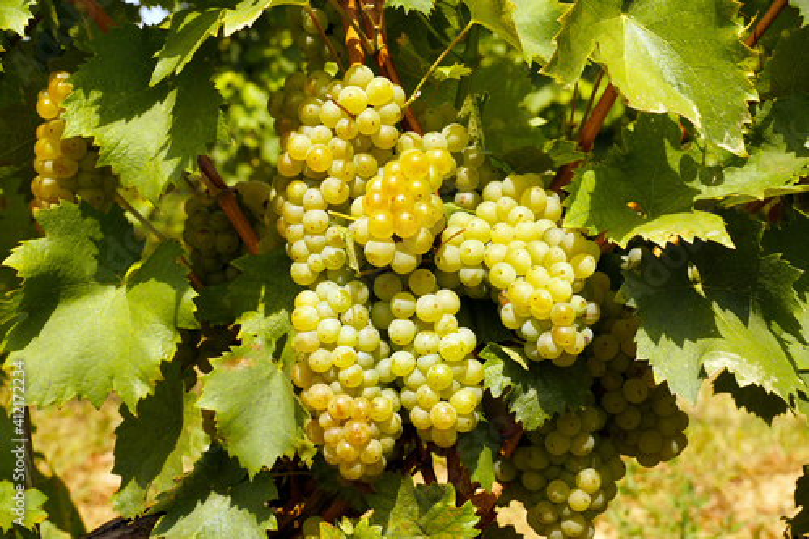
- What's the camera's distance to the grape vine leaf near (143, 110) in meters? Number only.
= 0.605
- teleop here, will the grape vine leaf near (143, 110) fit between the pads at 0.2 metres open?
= Yes.
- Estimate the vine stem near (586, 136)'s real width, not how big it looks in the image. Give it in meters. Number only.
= 0.009
